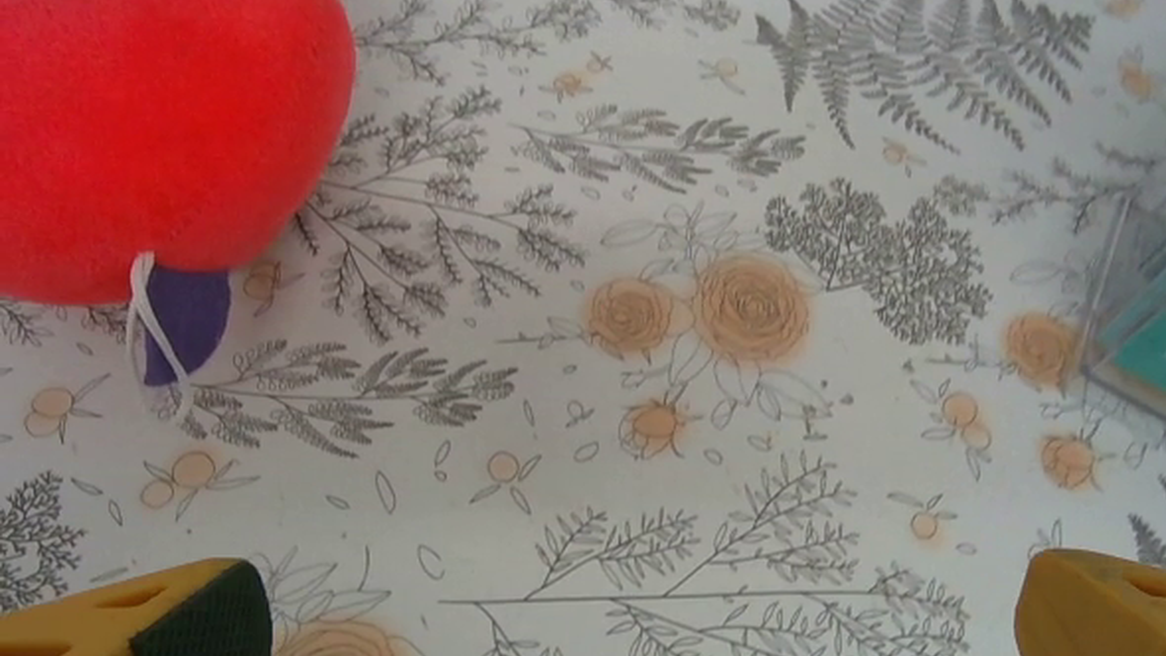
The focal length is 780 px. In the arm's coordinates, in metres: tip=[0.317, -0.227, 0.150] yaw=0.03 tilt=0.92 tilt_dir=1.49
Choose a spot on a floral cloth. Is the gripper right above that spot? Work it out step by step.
Floral cloth: pixel (653, 127)
Going straight down, the gripper lands at: (571, 654)
Gap right in the picture ≈ 0.025 m
Gap up in the picture ≈ 0.181 m
Picture right, in the arm's axes = (cos(yaw), sin(yaw)) = (cos(0.03), sin(0.03)) = (1.000, 0.030)
Picture up, in the arm's axes = (-sin(yaw), cos(yaw)) = (-0.030, 1.000)
Move = gap right × picture right + gap up × picture up = 0.025 × (1.000, 0.030) + 0.181 × (-0.030, 1.000) = (0.020, 0.182) m
Target = tip + move = (0.317, -0.227) + (0.020, 0.182) = (0.337, -0.045) m
Length of the move = √(0.020² + 0.182²) = 0.183 m
Lined up (within 0.02 m)? 0.183 ≥ 0.02, so no
